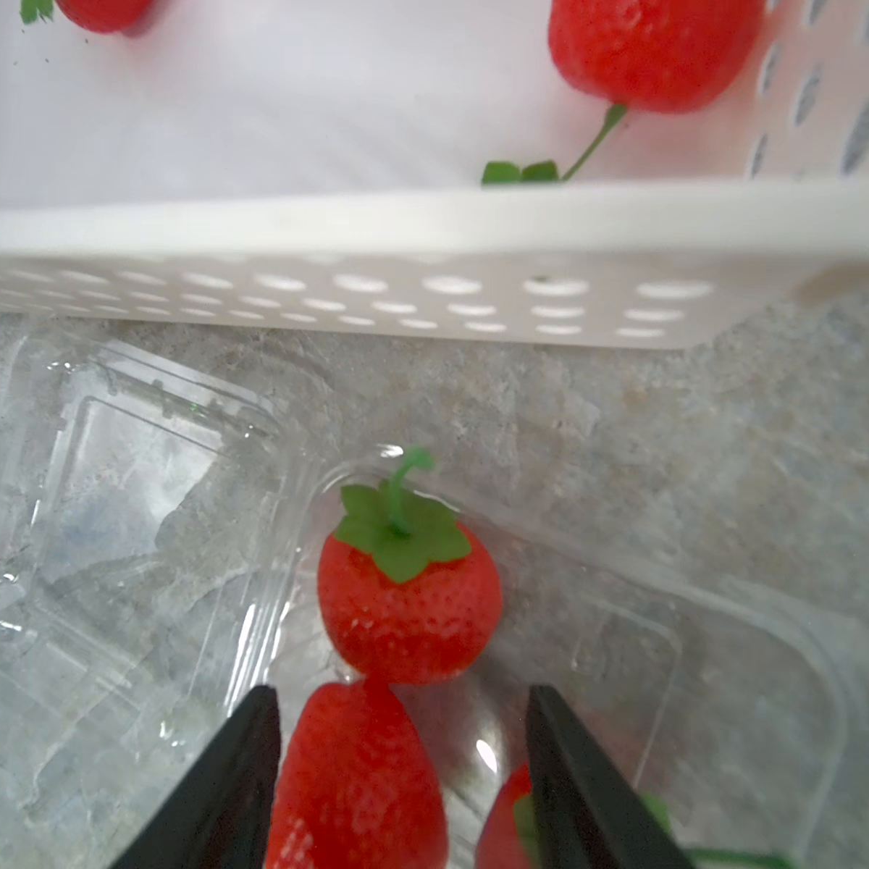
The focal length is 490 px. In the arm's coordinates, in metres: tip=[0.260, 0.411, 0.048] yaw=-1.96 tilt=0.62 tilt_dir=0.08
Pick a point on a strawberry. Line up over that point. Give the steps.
Strawberry: at (410, 595)
Spot straight below the gripper: (428, 690)
Error right in the picture: about -0.003 m
Error up in the picture: about 0.019 m
Picture right, in the arm's axes = (cos(yaw), sin(yaw)) = (cos(-1.96), sin(-1.96)) = (-0.379, -0.925)
Picture up, in the arm's axes = (-sin(yaw), cos(yaw)) = (0.925, -0.379)
Move = error right * picture right + error up * picture up = -0.003 * (-0.379, -0.925) + 0.019 * (0.925, -0.379) = (0.019, -0.004) m
New position = tip + move = (0.260, 0.411) + (0.019, -0.004) = (0.279, 0.407) m
Length of the move = sqrt(0.019^2 + (-0.004)^2) = 0.019 m
Lined up before moving (within 0.02 m)? 0.019 < 0.02, so yes
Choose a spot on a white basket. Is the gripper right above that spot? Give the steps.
White basket: at (174, 173)
Spot straight below the gripper: (428, 690)
Error right in the picture: about -0.092 m
Error up in the picture: about 0.135 m
Picture right, in the arm's axes = (cos(yaw), sin(yaw)) = (cos(-1.96), sin(-1.96)) = (-0.379, -0.925)
Picture up, in the arm's axes = (-sin(yaw), cos(yaw)) = (0.925, -0.379)
Move = error right * picture right + error up * picture up = -0.092 * (-0.379, -0.925) + 0.135 * (0.925, -0.379) = (0.160, 0.034) m
New position = tip + move = (0.260, 0.411) + (0.160, 0.034) = (0.420, 0.445) m
Length of the move = sqrt(0.160^2 + 0.034^2) = 0.164 m
Lined up (within 0.02 m)? 0.164 >= 0.02, so no
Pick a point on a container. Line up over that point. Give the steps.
Container: at (130, 602)
Spot straight below the gripper: (428, 690)
Error right in the picture: about -0.107 m
Error up in the picture: about 0.004 m
Picture right, in the arm's axes = (cos(yaw), sin(yaw)) = (cos(-1.96), sin(-1.96)) = (-0.379, -0.925)
Picture up, in the arm's axes = (-sin(yaw), cos(yaw)) = (0.925, -0.379)
Move = error right * picture right + error up * picture up = -0.107 * (-0.379, -0.925) + 0.004 * (0.925, -0.379) = (0.044, 0.097) m
New position = tip + move = (0.260, 0.411) + (0.044, 0.097) = (0.304, 0.508) m
Length of the move = sqrt(0.044^2 + 0.097^2) = 0.107 m
Lined up before moving (within 0.02 m)? 0.107 >= 0.02, so no
